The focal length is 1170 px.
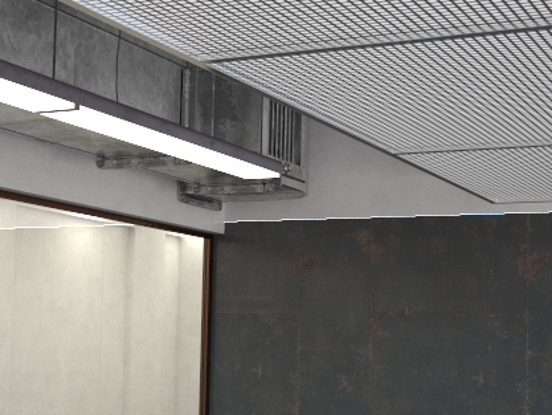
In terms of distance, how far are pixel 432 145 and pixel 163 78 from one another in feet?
8.92

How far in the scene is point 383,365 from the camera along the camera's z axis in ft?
29.5

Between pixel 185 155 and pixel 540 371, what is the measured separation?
3828 mm

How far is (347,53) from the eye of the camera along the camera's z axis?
3.24 metres

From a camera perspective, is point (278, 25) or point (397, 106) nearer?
point (278, 25)

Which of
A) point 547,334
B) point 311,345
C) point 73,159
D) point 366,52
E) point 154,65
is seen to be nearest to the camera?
point 366,52

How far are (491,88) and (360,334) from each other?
563 cm

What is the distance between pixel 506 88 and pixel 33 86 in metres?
1.84

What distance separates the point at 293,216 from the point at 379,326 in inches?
44.9

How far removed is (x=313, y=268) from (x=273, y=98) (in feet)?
18.6

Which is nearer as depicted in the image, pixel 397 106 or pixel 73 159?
pixel 397 106

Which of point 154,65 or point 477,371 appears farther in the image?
point 477,371

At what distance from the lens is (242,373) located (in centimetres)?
948

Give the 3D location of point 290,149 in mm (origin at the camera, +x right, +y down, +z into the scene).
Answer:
(94, -386, 7865)

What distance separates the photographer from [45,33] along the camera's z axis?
591 centimetres

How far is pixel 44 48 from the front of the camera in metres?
5.90

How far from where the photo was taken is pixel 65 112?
479 centimetres

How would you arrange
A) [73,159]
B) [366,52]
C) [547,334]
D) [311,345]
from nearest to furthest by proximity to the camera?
[366,52] → [73,159] → [547,334] → [311,345]

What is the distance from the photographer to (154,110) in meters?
6.87

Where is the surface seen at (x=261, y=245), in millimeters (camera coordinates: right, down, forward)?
(-121, 313, 9541)

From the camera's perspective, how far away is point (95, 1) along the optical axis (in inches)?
110

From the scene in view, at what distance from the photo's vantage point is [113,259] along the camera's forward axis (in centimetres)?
838

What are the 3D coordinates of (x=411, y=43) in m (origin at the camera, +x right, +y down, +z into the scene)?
(0.34, -0.42, 3.04)
